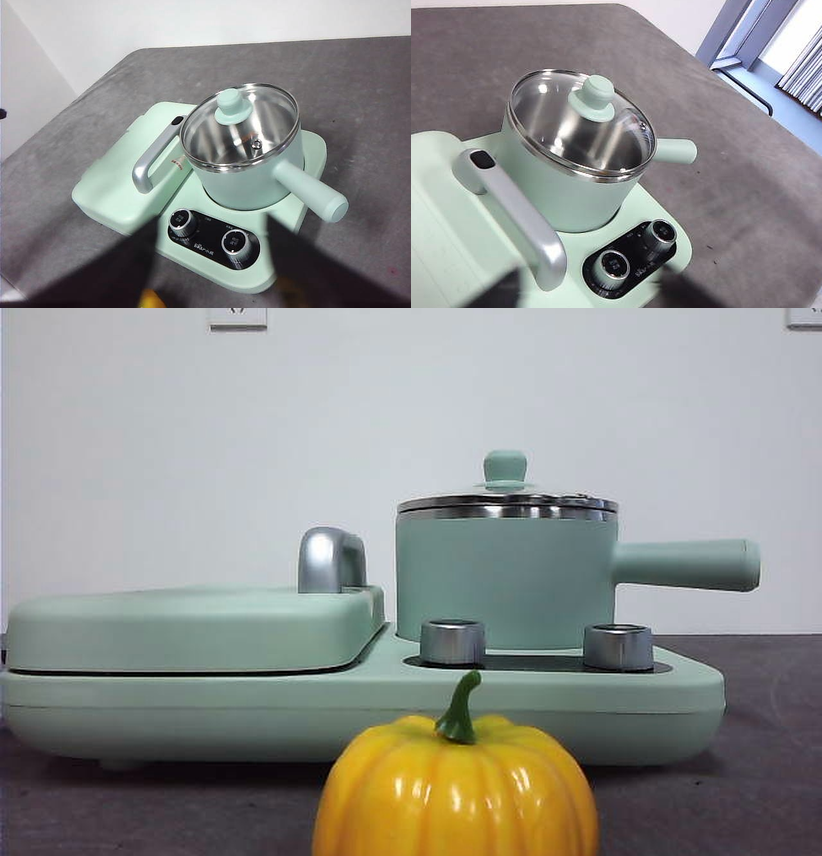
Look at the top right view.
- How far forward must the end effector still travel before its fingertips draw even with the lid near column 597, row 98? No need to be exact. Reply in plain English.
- For the fingertips to be even with the lid near column 597, row 98, the arm must advance 26 centimeters.
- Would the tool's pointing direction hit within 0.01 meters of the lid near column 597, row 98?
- no
